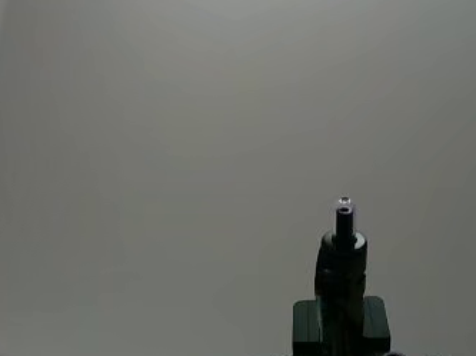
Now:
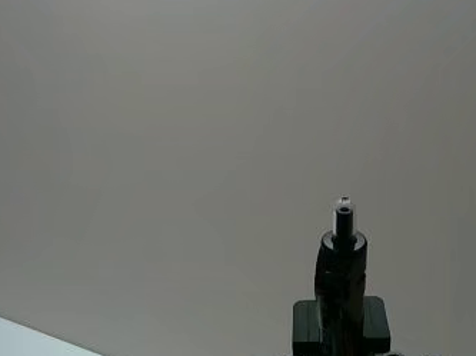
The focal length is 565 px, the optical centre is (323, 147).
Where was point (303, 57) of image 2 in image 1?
[335, 162]
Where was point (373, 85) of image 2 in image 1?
[396, 195]
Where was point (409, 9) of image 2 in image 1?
[433, 135]
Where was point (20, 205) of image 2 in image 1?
[46, 256]
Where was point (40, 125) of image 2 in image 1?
[78, 185]
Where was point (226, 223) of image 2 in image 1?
[247, 299]
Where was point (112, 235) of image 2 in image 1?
[134, 296]
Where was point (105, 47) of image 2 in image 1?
[150, 125]
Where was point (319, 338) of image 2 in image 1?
on the gripper
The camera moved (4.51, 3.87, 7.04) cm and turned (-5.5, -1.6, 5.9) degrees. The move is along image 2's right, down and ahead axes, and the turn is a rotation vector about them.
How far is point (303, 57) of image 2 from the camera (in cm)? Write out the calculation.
In image 1: (335, 162)
Lens distortion: small
With the camera's turn undone = (335, 162) rotated by (5.5, 1.6, -5.9) degrees = (350, 106)
Disparity in y = 106 - 57 = 49 px
Pixels from centre = 106 - 147 = -41 px
Depth = (focal length * move down - pixels from centre * move ahead) / disparity = (565 * 3.87 - (-41) * 7.04) / 49 = (2186.55 - (-288.64)) / 49 = 2475.19 / 49 = 50.5 cm
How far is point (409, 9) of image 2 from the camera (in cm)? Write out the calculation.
In image 1: (433, 135)
Lens distortion: small
With the camera's turn undone = (433, 135) rotated by (5.5, 1.6, -5.9) degrees = (446, 68)
Disparity in y = 68 - 9 = 59 px
Pixels from centre = 68 - 147 = -79 px
Depth = (focal length * move down - pixels from centre * move ahead) / disparity = (565 * 3.87 - (-79) * 7.04) / 59 = (2186.55 - (-556.16)) / 59 = 2742.71 / 59 = 46.5 cm
